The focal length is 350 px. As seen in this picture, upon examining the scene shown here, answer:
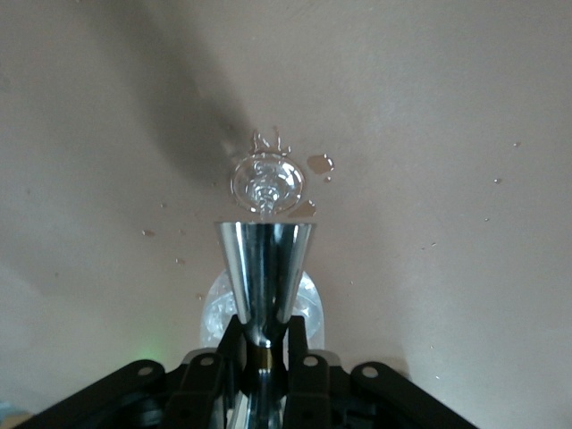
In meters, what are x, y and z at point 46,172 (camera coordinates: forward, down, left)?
(0.305, -0.041, 0.215)

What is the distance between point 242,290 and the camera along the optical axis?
14.8 cm

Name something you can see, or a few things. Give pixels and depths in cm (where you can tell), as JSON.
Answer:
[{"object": "shiny metal jigger", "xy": [265, 259], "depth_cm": 14.1}, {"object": "clear stemmed glass", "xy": [266, 181]}]

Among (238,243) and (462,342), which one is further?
(462,342)

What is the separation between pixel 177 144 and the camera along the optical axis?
0.957 ft

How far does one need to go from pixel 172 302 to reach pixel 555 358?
64.4cm

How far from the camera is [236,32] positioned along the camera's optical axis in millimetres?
235

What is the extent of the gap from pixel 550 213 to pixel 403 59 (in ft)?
0.805

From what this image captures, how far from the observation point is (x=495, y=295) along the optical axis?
0.459 m

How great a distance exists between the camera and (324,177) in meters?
0.320

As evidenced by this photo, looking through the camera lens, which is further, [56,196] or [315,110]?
[56,196]

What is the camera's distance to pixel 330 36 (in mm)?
239

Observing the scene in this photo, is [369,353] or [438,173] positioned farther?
[369,353]

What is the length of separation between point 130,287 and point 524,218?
45.4cm

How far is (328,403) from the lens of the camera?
90 mm

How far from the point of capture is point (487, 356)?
1.902ft

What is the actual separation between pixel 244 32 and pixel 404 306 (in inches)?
15.25

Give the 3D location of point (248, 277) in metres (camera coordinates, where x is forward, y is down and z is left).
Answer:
(0.145, 0.025, 0.017)
